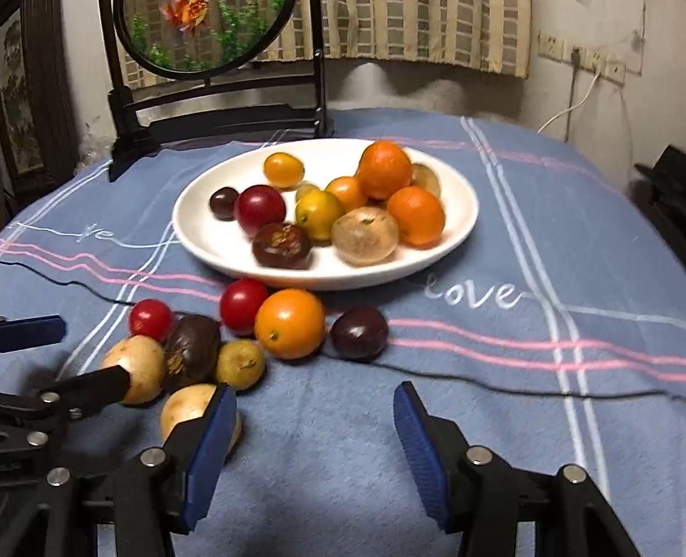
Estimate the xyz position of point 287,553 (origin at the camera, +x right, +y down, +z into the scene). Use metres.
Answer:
(-0.020, 0.108, 0.101)

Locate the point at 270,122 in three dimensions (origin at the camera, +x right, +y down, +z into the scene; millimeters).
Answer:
(-102, -231, 456)

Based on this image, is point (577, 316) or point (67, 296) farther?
point (67, 296)

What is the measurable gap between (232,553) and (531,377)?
0.559 feet

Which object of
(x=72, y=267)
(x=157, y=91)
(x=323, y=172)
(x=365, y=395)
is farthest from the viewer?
(x=157, y=91)

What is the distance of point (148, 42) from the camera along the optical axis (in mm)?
369

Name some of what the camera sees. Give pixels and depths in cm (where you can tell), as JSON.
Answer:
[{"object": "dark plum", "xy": [359, 332], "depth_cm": 17.3}, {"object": "thin black cable", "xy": [488, 386]}, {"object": "white plate", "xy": [188, 223]}, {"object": "black stand", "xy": [216, 123], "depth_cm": 46.1}, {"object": "pale fruit", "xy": [186, 405], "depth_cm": 12.4}]

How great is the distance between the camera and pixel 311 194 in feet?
0.791

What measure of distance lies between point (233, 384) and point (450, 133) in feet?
1.490

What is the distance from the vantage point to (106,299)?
22.1 cm

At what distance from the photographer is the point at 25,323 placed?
13.6cm

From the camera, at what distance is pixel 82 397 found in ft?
0.339

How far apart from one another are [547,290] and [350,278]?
144 mm

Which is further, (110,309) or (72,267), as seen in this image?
(72,267)

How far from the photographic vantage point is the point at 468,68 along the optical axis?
2.797 ft

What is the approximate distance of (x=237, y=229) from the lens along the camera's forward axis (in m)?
0.275

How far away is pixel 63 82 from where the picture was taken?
0.942m

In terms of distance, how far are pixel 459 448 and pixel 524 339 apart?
12.7 centimetres
